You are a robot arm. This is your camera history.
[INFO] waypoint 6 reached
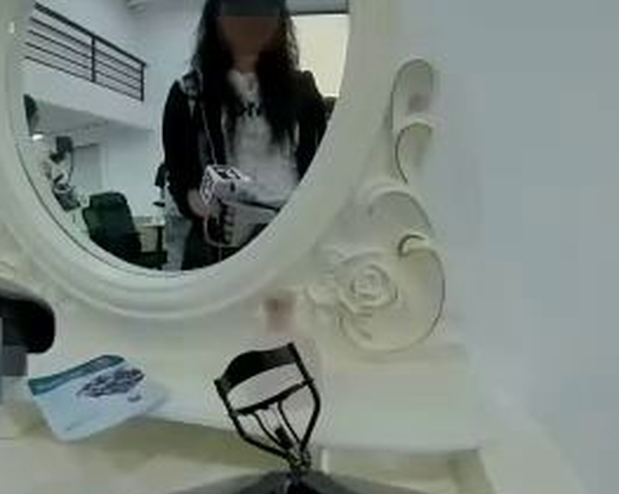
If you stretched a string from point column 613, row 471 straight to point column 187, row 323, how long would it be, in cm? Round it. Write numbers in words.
Seventy centimetres
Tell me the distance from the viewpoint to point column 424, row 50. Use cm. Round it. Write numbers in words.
Thirty-three centimetres
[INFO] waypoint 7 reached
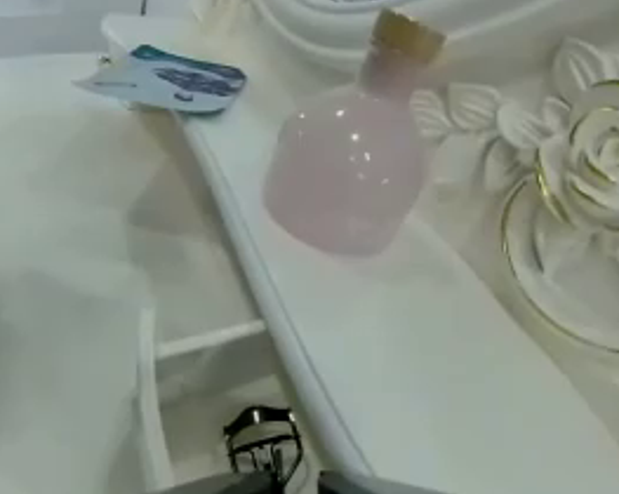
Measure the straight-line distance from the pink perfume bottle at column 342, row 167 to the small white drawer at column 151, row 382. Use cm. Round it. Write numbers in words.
Twelve centimetres
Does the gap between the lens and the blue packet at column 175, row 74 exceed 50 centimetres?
Nope
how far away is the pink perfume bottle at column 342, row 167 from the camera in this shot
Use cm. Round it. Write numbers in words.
Sixteen centimetres
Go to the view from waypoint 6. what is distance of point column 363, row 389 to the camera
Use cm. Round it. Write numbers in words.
Thirty-four centimetres
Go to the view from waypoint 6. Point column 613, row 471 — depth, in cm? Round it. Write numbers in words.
Forty-one centimetres
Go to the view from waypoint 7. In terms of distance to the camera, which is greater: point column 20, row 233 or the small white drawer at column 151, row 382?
Point column 20, row 233
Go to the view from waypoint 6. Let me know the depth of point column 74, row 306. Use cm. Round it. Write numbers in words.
Forty-one centimetres
